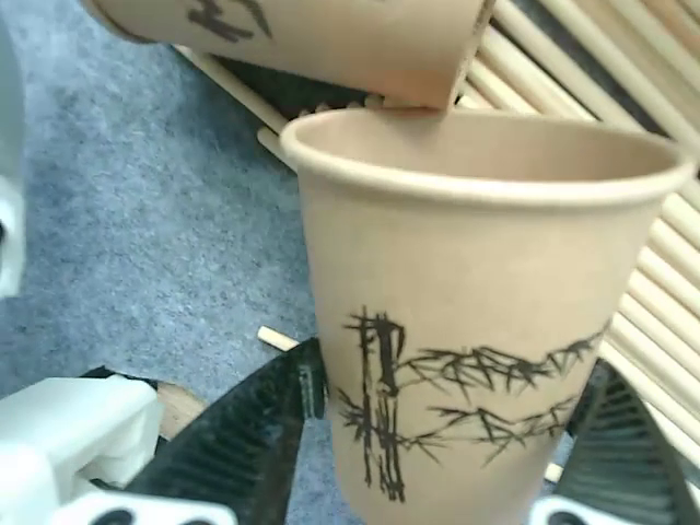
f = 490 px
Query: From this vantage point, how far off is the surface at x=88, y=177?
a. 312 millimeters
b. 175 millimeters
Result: b
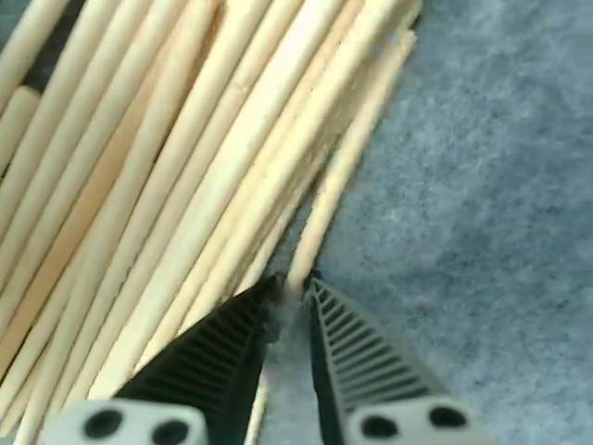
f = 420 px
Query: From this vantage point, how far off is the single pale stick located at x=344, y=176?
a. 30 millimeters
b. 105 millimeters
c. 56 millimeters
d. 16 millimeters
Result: b
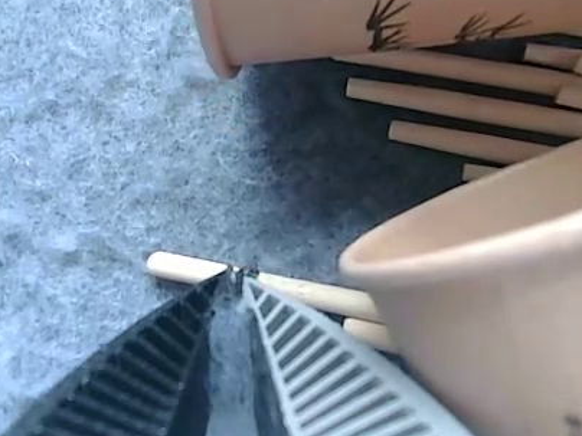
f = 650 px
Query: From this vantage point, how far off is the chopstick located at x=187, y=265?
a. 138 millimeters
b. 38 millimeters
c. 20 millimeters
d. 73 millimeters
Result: a
